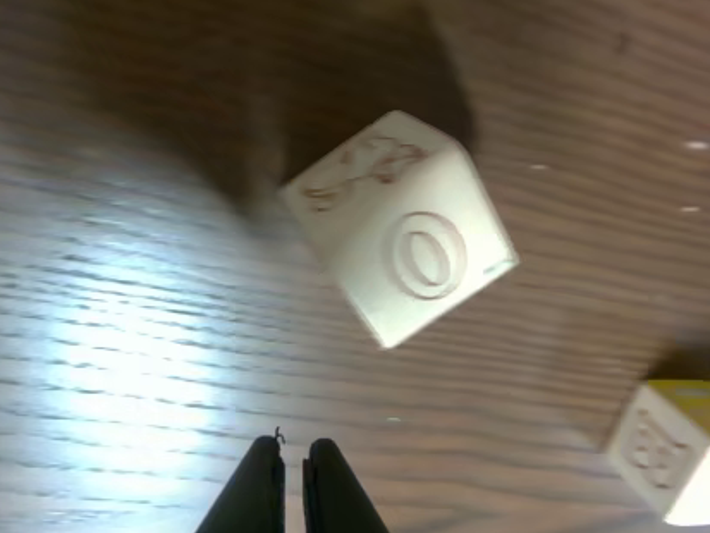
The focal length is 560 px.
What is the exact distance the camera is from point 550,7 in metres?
0.120

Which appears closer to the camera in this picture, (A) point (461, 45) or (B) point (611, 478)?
(A) point (461, 45)

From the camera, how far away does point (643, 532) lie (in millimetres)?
225

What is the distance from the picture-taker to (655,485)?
0.173 metres

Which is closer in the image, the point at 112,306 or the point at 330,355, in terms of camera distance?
the point at 112,306

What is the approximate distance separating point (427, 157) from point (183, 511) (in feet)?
0.391

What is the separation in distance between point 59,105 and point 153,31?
0.073 ft

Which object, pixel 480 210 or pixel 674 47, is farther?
pixel 674 47

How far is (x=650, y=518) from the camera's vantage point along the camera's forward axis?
0.222 m

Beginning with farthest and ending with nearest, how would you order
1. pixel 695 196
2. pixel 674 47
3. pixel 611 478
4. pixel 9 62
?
pixel 611 478
pixel 695 196
pixel 674 47
pixel 9 62

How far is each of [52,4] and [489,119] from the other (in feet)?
0.295

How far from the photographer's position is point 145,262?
4.57 inches

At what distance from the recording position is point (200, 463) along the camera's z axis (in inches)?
5.70

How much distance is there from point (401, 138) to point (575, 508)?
0.533 feet

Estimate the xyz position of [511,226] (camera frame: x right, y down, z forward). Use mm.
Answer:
(38, -10, 142)

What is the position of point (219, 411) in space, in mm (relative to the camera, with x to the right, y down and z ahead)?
(-35, 37, 139)

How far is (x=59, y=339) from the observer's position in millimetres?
117

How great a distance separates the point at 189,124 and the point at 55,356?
6.1 cm

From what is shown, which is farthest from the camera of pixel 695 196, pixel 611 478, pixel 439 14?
pixel 611 478

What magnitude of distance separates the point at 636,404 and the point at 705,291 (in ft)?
0.130

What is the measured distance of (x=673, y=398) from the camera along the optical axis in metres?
0.176

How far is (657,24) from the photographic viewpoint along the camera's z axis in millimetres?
130

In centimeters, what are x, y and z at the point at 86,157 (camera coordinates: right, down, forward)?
(-5.2, -2.1, 10.3)
